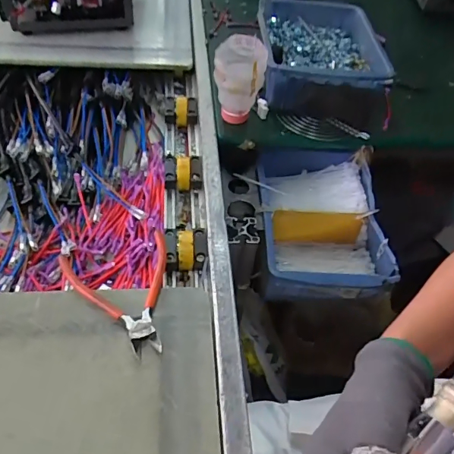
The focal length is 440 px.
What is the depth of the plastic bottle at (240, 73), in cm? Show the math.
Edges: (243, 34), (232, 124)
Real size parallel to the image plane ≈ 12.3 cm
Apparent size = √((243 - 232)² + (124 - 34)²) = 91 px
Distance from the camera = focal length · real size / apparent size = 440 · 12.3 / 91 = 59.5 cm
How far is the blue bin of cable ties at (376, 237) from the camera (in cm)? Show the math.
Edges: (326, 150), (326, 298)
Real size parallel to the image plane ≈ 20.7 cm
Apparent size = 298 - 150 = 148 px
Distance from the camera = focal length · real size / apparent size = 440 · 20.7 / 148 = 61.5 cm
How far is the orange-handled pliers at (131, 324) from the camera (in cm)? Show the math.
Edges: (159, 230), (159, 353)
Real size parallel to the image plane ≈ 12.4 cm
Apparent size = 353 - 230 = 123 px
Distance from the camera = focal length · real size / apparent size = 440 · 12.4 / 123 = 44.4 cm
